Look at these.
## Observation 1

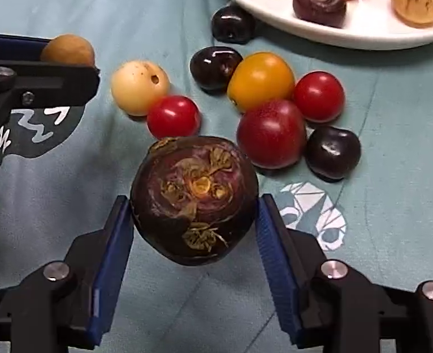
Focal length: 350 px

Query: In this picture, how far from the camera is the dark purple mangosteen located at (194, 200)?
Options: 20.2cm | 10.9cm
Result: 10.9cm
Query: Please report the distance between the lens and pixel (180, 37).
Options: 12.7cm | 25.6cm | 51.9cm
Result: 25.6cm
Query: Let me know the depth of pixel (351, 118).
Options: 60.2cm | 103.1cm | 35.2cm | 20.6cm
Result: 20.6cm
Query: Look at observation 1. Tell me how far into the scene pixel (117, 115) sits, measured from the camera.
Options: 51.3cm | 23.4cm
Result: 23.4cm
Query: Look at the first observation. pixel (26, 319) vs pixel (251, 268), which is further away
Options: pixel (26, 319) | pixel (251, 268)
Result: pixel (251, 268)
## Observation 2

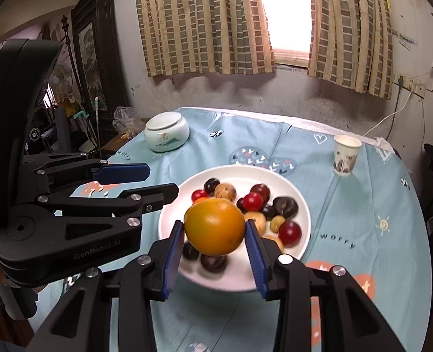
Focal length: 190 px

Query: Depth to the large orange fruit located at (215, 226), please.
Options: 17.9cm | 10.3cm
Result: 10.3cm
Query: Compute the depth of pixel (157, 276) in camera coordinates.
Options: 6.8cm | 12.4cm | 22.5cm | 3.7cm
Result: 6.8cm
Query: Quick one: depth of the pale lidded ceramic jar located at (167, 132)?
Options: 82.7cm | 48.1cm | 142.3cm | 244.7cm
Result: 48.1cm
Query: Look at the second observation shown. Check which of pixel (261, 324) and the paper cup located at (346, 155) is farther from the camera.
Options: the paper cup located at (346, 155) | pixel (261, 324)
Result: the paper cup located at (346, 155)
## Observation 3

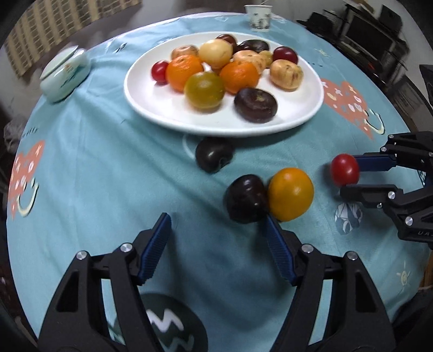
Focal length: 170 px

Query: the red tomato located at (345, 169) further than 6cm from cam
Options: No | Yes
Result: Yes
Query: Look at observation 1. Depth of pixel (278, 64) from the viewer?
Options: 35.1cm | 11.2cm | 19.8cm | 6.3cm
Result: 19.8cm
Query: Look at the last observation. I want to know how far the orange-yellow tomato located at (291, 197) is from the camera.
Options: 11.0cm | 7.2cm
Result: 11.0cm
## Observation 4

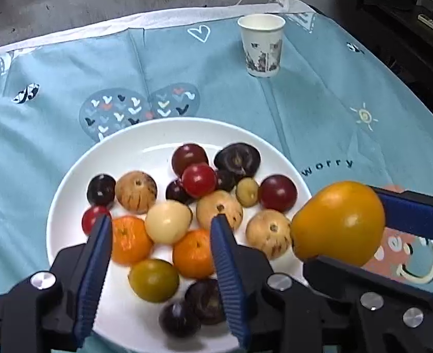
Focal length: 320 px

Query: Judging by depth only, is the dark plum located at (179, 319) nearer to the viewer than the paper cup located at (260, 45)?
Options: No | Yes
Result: Yes
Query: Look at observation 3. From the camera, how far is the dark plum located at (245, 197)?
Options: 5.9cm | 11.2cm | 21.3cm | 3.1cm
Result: 11.2cm
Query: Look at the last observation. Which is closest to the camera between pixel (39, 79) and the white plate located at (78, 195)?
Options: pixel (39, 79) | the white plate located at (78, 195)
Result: the white plate located at (78, 195)
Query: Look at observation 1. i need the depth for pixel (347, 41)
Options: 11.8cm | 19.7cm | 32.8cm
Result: 19.7cm
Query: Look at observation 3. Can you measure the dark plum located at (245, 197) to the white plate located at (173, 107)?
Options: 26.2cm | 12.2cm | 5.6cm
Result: 12.2cm
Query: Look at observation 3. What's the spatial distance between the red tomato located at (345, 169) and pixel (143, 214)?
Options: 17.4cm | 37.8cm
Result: 17.4cm
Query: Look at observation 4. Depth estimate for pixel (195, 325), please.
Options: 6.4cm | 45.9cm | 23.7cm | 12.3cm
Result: 23.7cm
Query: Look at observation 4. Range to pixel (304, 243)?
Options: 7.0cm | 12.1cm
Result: 12.1cm
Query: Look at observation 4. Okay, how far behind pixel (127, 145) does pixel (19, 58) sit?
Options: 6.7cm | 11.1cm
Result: 11.1cm
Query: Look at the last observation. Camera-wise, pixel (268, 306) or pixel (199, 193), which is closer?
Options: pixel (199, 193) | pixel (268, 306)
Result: pixel (268, 306)
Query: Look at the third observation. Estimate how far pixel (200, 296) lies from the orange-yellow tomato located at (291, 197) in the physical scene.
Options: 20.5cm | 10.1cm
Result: 10.1cm
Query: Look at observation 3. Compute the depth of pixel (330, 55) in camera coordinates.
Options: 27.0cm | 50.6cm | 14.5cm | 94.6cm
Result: 27.0cm
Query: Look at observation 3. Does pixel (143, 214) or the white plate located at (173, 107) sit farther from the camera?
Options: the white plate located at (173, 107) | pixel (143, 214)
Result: the white plate located at (173, 107)
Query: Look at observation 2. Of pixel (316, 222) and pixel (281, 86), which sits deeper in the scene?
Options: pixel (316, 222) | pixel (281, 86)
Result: pixel (281, 86)
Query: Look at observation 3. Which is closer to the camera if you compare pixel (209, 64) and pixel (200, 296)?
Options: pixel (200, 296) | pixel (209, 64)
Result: pixel (200, 296)
